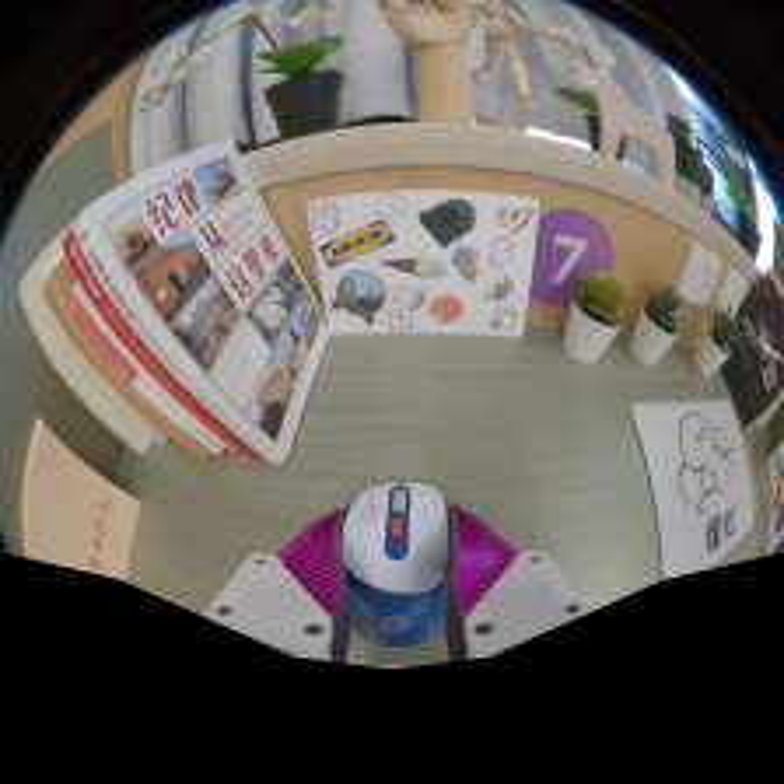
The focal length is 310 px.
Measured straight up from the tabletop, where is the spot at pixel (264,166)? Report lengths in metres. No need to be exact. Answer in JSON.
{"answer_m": 0.19}
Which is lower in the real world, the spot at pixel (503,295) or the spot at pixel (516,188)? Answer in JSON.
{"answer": "spot at pixel (503,295)"}
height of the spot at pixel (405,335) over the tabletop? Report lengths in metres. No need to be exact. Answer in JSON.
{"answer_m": 0.00}
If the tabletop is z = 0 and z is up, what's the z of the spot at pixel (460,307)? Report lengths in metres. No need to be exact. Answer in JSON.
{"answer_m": 0.03}
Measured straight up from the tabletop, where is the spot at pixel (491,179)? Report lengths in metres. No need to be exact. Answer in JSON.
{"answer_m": 0.16}
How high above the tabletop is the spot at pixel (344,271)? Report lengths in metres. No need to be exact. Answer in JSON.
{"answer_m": 0.07}
